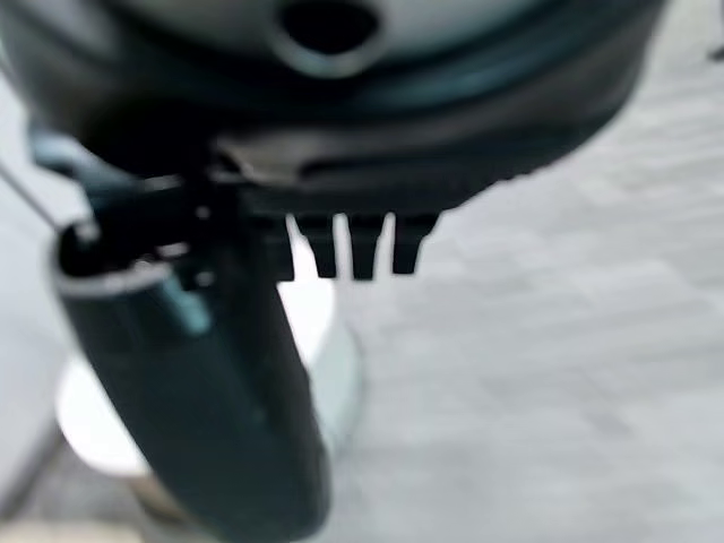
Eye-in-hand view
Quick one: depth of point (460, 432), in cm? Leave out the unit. 75.3
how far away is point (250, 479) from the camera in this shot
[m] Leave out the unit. 0.100
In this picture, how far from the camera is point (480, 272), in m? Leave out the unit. 1.029
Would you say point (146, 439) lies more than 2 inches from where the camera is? Yes
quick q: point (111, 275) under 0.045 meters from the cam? No
